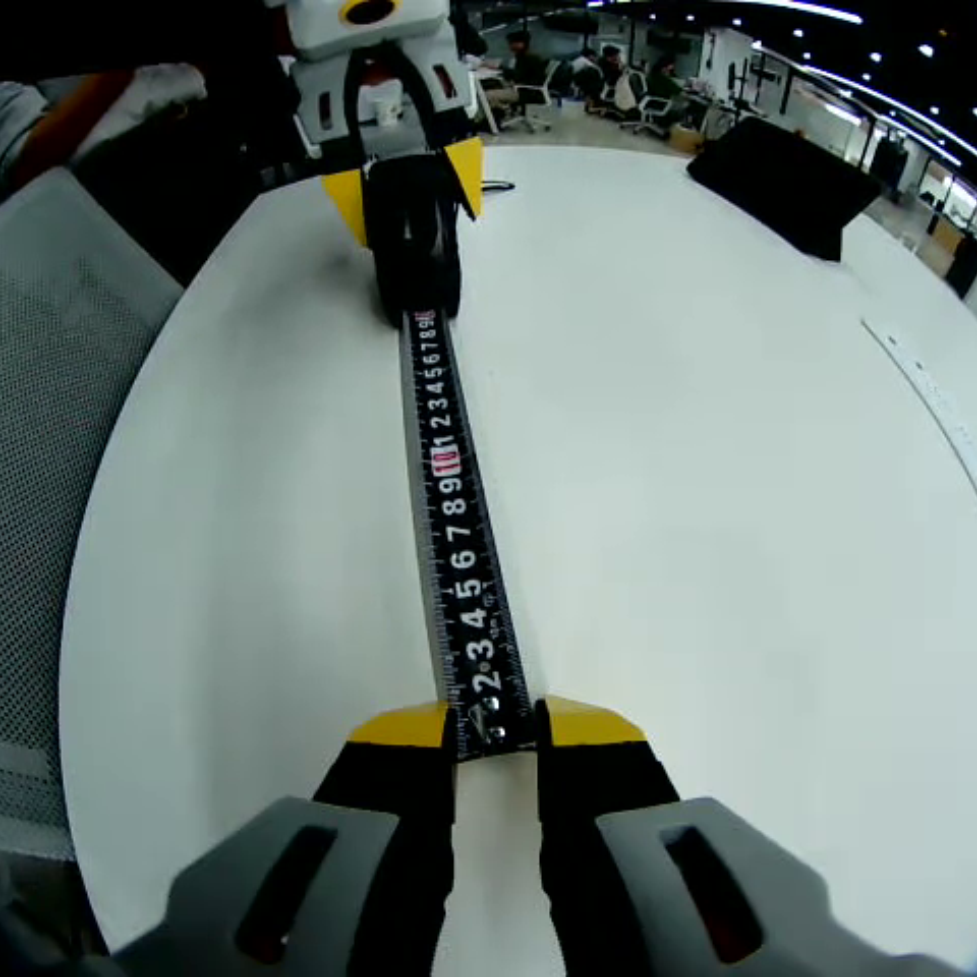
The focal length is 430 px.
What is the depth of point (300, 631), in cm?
13.8
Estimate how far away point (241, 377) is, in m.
0.210
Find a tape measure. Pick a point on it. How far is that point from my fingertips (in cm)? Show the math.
Where the fingertips would meet: at (497, 697), depth: about 12.5 cm
Tape measure: at (465, 601), depth: about 13.2 cm
Ahead = object depth - fingertip depth = 13.2 - 12.5 = 0.7 cm
Right of the fingertips: about -1.0 cm
Down from the fingertips: about -3.0 cm
Distance = sqrt(ahead^2 + right^2 + down^2) = sqrt(0.7^2 + (-1.0)^2 + (-3.0)^2) = 3.2 cm
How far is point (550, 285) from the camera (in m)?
0.239
